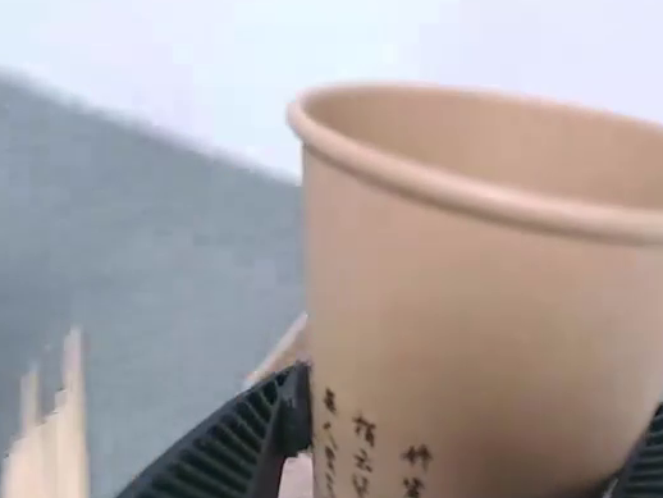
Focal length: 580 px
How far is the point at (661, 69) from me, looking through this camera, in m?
About 0.441 m
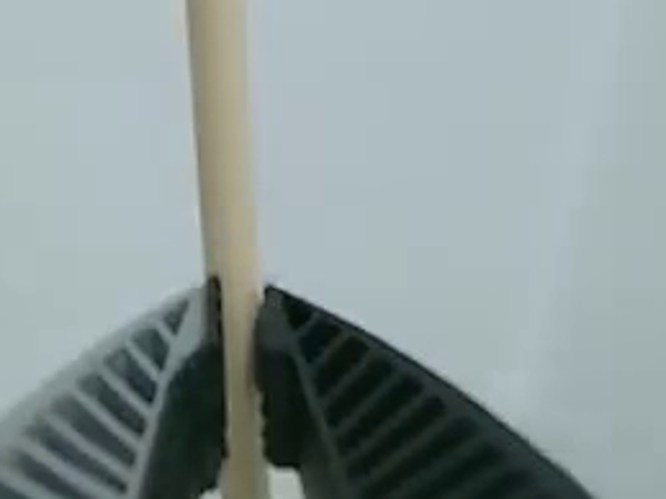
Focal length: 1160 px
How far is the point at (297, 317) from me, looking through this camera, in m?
About 0.127 m
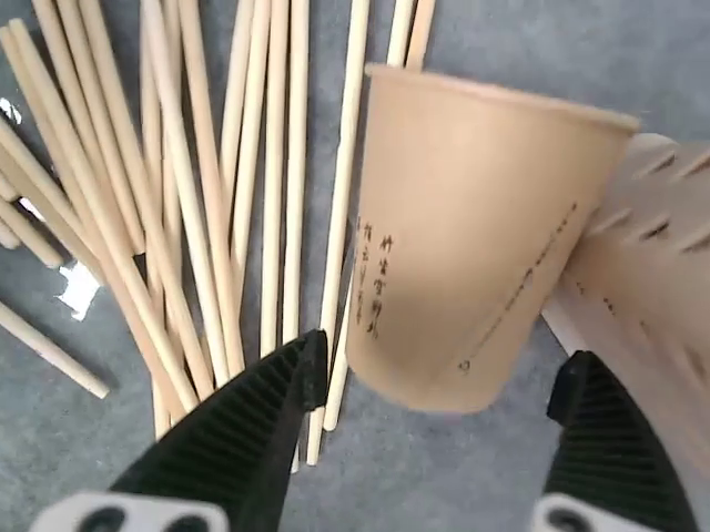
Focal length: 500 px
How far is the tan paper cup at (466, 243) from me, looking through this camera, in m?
About 0.123 m
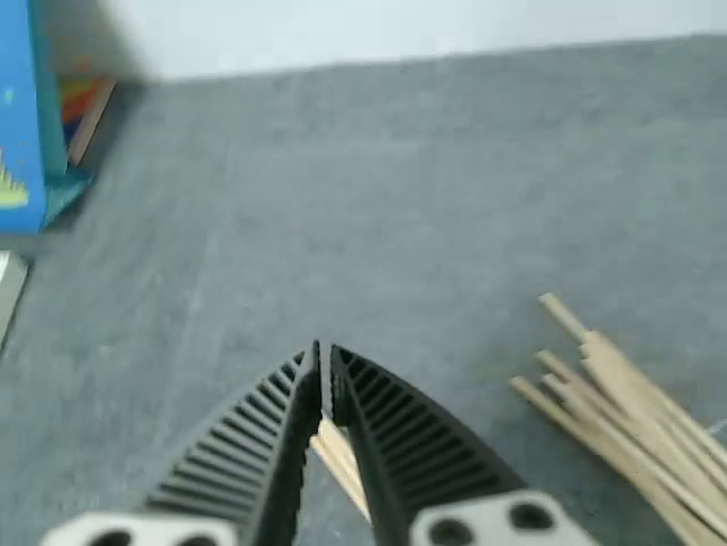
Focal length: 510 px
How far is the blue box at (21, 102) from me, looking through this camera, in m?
About 0.371 m
